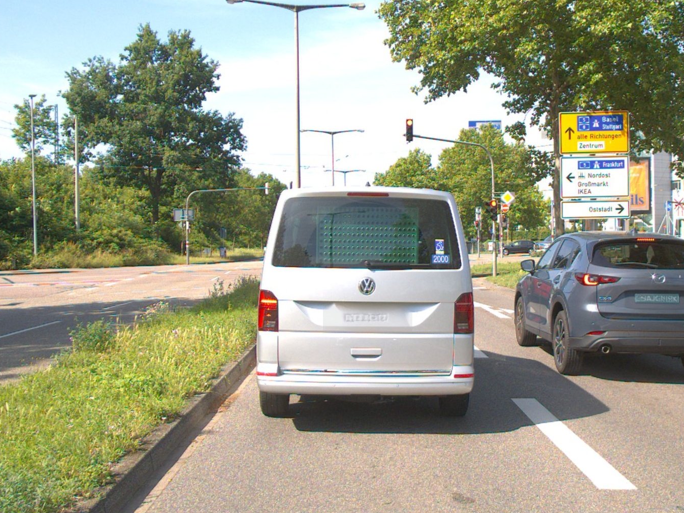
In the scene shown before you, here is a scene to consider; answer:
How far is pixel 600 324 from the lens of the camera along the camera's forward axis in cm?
883

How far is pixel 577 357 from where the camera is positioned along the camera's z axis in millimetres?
9204

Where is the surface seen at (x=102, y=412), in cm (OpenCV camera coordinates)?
(-176, 110, 617)

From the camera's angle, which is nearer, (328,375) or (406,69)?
(328,375)

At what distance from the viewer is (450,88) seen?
86.1 ft

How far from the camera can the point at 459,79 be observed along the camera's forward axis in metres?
24.7

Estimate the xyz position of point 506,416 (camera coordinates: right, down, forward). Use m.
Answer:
(1.45, 1.34, 7.19)

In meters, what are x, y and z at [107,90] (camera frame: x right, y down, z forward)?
(-21.93, -14.84, 77.73)

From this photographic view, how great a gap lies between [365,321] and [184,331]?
5028mm

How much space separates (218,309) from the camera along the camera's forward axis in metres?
14.5

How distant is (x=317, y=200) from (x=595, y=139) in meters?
18.3

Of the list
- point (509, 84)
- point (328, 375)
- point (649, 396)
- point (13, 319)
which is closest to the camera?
point (328, 375)

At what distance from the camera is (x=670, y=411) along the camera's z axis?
747 centimetres

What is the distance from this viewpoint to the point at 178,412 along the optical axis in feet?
21.1

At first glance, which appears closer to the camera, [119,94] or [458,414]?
[458,414]

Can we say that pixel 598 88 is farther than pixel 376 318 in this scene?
Yes

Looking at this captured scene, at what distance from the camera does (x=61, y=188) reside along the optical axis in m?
70.0

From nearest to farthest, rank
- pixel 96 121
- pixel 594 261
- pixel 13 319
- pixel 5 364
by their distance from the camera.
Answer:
pixel 594 261, pixel 5 364, pixel 13 319, pixel 96 121

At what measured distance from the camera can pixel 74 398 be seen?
21.8 feet

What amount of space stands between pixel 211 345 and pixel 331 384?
3.90 meters

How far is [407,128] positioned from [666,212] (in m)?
20.0

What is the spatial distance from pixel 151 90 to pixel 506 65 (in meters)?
56.3

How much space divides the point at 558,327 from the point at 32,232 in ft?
159
